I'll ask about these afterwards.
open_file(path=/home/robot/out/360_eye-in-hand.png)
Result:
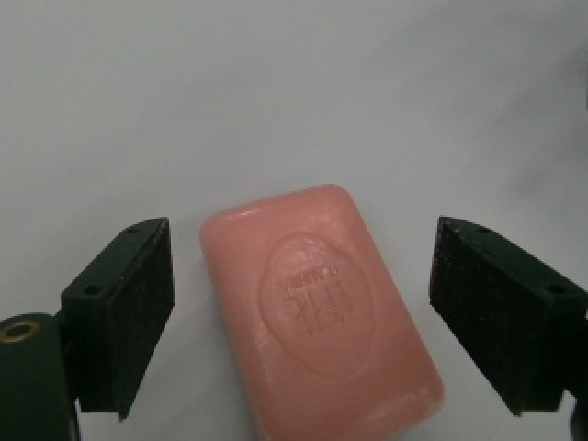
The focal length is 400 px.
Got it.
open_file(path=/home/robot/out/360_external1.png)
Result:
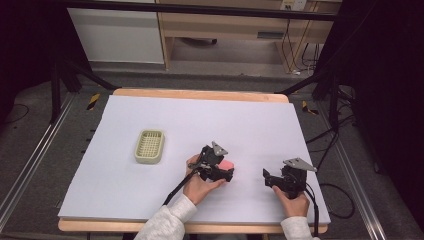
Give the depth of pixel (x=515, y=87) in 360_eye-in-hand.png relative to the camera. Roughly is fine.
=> 0.20 m
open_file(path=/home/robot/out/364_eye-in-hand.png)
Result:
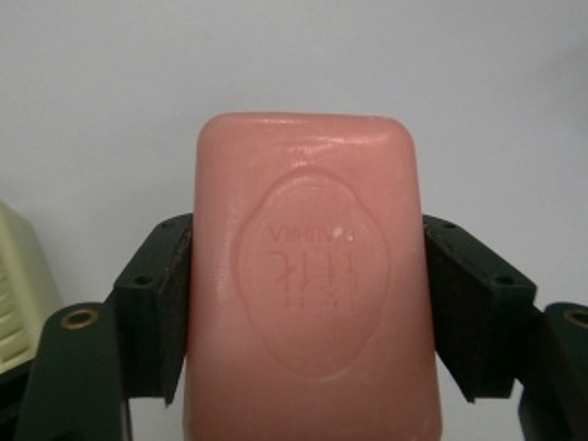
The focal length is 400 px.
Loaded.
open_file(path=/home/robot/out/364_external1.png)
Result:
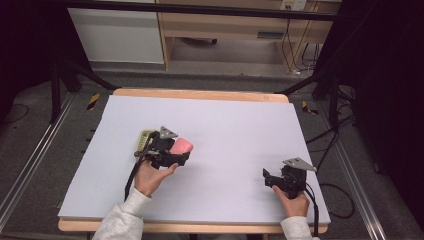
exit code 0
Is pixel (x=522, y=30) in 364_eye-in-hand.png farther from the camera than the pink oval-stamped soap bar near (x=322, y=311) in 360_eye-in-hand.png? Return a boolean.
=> True
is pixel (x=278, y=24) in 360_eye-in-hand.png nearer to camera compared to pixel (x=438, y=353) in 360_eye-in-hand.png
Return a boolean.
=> False
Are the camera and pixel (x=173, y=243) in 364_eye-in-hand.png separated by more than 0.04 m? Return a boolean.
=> True
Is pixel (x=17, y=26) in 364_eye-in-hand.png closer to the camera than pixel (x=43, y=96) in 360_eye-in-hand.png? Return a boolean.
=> False
